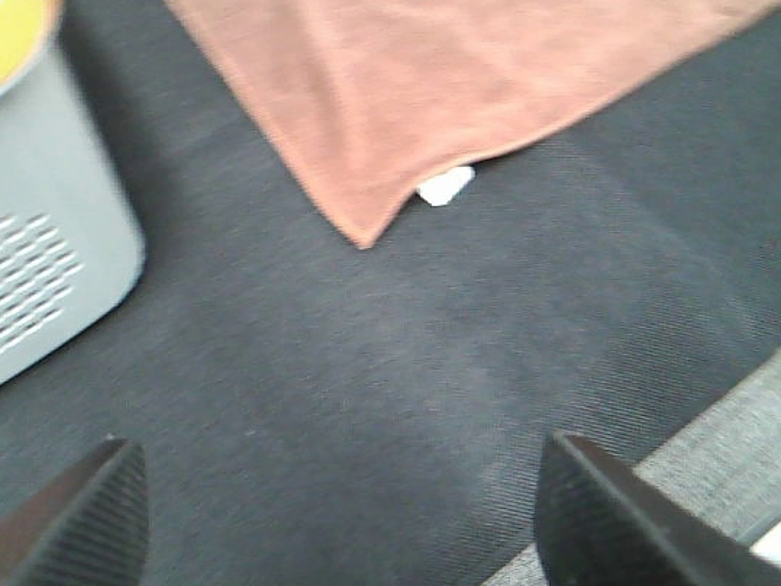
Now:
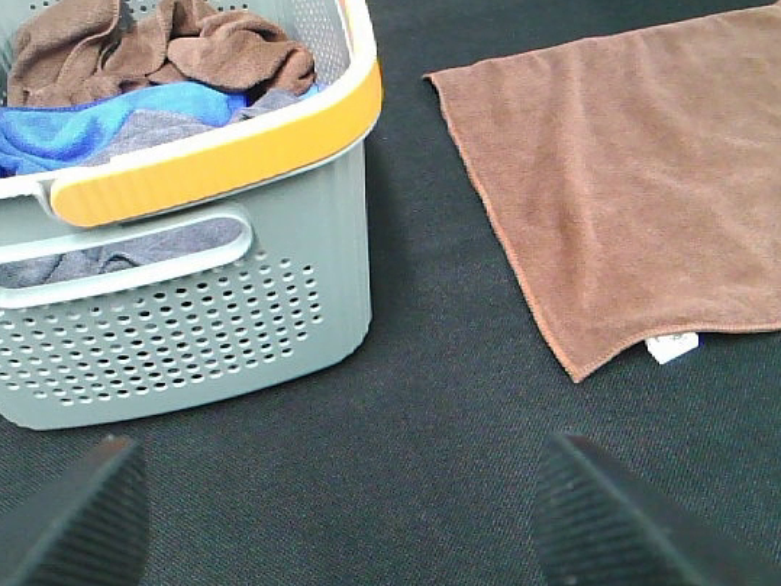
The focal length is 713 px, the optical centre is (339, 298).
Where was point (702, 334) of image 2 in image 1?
[472, 164]
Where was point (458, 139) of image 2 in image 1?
[182, 12]
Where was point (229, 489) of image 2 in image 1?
[38, 478]
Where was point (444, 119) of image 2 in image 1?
out of view
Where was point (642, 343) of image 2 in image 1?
[416, 190]
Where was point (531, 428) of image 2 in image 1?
[334, 309]
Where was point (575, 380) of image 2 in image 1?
[363, 247]
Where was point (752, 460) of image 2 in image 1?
[536, 275]
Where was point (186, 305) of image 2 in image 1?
out of view
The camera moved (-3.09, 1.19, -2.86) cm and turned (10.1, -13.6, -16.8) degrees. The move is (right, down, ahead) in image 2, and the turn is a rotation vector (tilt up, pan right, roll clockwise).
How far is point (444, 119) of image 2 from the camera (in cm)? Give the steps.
Match in image 1: out of view, so can't triangulate
Depth ≈ 57.3 cm
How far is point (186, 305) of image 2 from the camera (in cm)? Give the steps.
Match in image 1: out of view, so can't triangulate
Depth ≈ 34.5 cm
